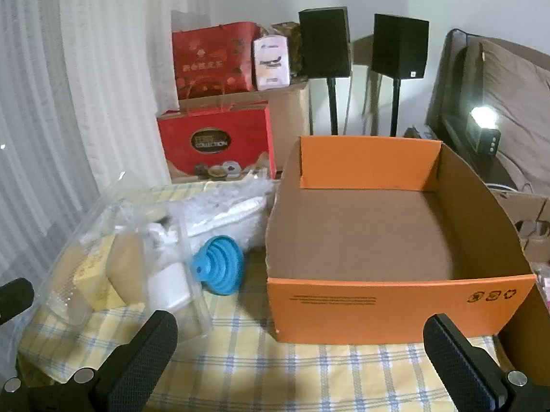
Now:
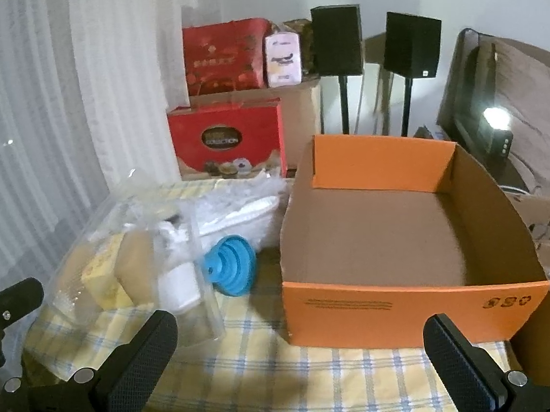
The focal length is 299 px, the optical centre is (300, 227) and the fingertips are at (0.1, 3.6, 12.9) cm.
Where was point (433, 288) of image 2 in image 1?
[418, 283]
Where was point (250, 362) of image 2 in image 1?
[239, 359]
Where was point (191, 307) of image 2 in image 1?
[181, 306]
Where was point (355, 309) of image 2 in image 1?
[338, 303]
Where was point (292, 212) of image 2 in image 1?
[278, 212]
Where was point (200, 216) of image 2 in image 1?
[189, 217]
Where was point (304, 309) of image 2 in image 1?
[291, 306]
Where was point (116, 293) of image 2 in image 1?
[107, 293]
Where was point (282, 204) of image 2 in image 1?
[268, 204]
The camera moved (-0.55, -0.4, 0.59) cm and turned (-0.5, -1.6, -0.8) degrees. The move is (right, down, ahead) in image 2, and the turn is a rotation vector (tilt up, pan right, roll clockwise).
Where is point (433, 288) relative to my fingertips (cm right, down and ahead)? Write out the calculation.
Match in image 1: (418, 283)
Lens distortion: too large to triangulate
Depth by eye ≈ 19.7 cm
Right of the camera ≈ 9.7 cm
Down from the camera ≈ 4.4 cm
Offset = (right, down, depth) − fingertips = (9.7, 4.4, 19.7) − (0.1, 3.6, 12.9) = (9.6, 0.8, 6.8) cm
Would closing now pinch that exact spot? no
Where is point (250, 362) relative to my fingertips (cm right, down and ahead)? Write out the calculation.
Match in image 1: (239, 359)
Lens distortion: too large to triangulate
Depth by eye ≈ 25.4 cm
Right of the camera ≈ -4.6 cm
Down from the camera ≈ 12.5 cm
Offset = (right, down, depth) − fingertips = (-4.6, 12.5, 25.4) − (0.1, 3.6, 12.9) = (-4.7, 8.9, 12.5) cm
Would closing now pinch that exact spot? no
